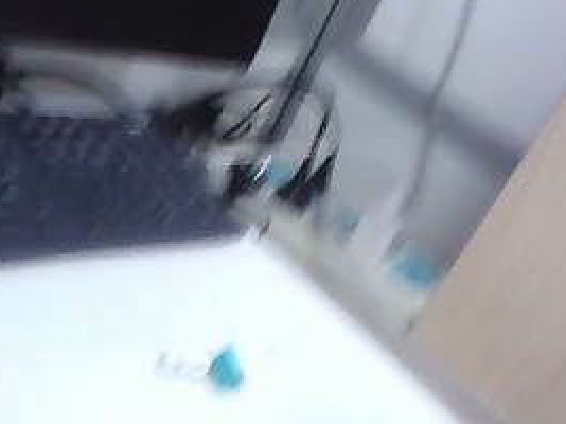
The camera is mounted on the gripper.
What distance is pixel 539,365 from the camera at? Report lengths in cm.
approx. 74.4 cm

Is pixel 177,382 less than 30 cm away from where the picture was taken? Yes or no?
no

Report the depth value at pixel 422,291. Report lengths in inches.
approx. 33.0 in

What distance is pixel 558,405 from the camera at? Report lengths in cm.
approx. 73.5 cm

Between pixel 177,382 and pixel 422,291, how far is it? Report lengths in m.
approx. 0.357 m

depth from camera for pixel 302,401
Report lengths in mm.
approx. 571 mm

